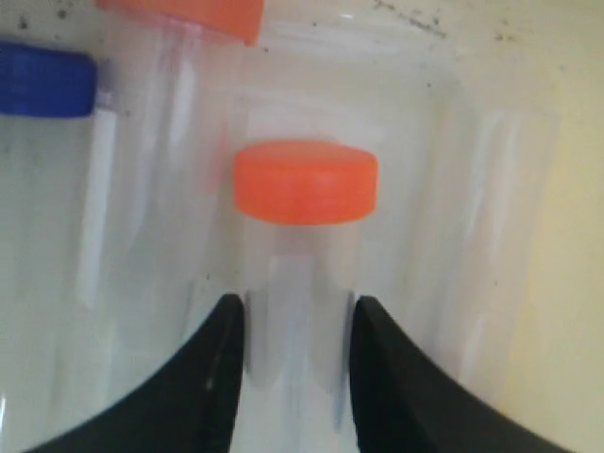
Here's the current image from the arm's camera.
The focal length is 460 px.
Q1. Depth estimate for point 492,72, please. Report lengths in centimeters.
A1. 12.9 cm.

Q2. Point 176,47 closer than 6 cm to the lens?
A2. No.

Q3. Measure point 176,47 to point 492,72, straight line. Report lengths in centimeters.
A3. 8.4 cm.

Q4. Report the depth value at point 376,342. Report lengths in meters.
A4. 0.093 m.

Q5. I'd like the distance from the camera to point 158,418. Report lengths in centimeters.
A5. 6.6 cm.

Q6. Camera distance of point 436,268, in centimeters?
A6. 14.0 cm.

